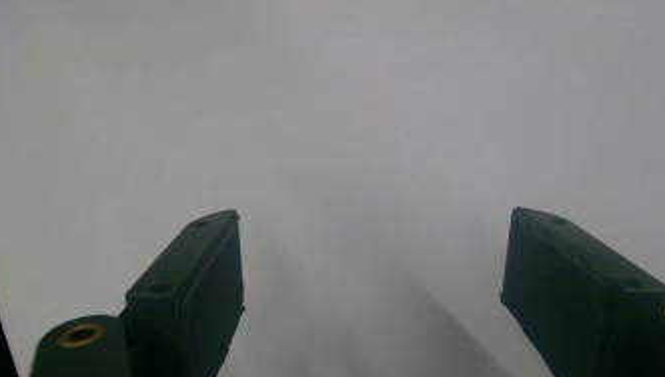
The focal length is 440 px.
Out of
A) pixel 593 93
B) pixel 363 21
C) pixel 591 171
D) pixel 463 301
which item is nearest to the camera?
pixel 463 301

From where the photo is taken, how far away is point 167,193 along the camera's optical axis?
0.152 metres

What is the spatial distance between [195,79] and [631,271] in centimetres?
17.1

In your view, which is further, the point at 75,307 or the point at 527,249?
the point at 75,307

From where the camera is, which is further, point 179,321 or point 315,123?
point 315,123

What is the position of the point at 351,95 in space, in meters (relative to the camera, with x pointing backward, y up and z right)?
(-0.175, 0.037, 0.008)

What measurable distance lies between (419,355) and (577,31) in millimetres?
161

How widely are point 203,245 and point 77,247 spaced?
86 millimetres

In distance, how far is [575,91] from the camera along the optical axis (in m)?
0.169

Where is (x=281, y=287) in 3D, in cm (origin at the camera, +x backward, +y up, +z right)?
(-12.8, -2.9, -1.5)

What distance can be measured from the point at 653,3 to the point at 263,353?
0.227 m

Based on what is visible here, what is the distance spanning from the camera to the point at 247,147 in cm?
16.2

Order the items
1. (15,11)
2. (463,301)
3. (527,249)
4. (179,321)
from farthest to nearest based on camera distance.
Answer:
(15,11), (463,301), (527,249), (179,321)

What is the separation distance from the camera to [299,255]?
0.134 metres

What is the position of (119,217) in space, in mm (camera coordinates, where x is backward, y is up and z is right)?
(-147, -10, -72)

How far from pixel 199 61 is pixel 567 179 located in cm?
15.5

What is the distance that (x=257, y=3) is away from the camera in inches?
8.63

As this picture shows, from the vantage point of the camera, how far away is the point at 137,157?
6.41 inches

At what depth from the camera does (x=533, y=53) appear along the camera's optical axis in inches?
7.24

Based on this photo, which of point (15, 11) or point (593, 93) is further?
point (15, 11)

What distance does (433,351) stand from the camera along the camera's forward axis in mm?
114

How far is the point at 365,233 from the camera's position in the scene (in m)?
0.137

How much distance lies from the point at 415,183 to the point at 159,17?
0.156 metres
